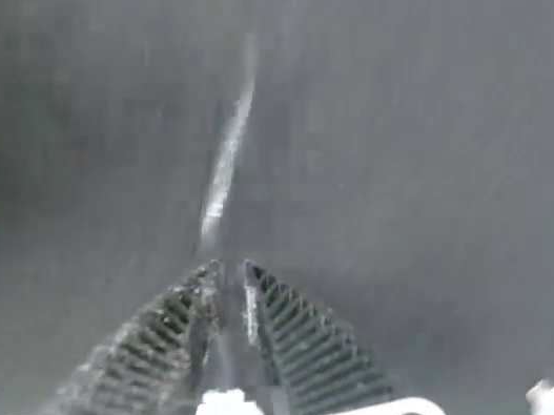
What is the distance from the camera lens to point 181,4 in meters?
0.183

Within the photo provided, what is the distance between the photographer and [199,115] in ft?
0.603

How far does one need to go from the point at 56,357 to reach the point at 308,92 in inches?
5.43

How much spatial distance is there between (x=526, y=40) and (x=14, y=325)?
0.817 feet

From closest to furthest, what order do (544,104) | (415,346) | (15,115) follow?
1. (15,115)
2. (415,346)
3. (544,104)

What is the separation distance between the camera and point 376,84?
0.206 m

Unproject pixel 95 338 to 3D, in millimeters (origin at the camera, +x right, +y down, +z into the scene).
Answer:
(-65, 47, 170)

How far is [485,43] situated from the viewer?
0.223 metres

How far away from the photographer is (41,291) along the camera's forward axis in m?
0.166

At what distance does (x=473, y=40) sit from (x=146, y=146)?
15.4 centimetres

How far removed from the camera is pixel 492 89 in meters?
0.223

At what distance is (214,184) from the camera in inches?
7.26

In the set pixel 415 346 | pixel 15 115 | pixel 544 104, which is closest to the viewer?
pixel 15 115

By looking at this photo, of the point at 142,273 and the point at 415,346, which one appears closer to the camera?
the point at 142,273

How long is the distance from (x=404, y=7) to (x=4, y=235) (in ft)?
0.604

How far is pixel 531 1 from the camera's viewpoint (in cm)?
23.1

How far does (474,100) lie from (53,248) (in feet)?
0.615

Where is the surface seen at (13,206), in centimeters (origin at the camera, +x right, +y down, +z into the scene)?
(-9.1, 0.0, 16.4)

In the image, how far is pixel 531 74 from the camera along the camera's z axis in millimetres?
230

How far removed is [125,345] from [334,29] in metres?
0.157

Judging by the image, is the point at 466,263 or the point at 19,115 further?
the point at 466,263

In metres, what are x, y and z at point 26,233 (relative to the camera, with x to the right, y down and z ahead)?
(-0.087, 0.009, 0.165)
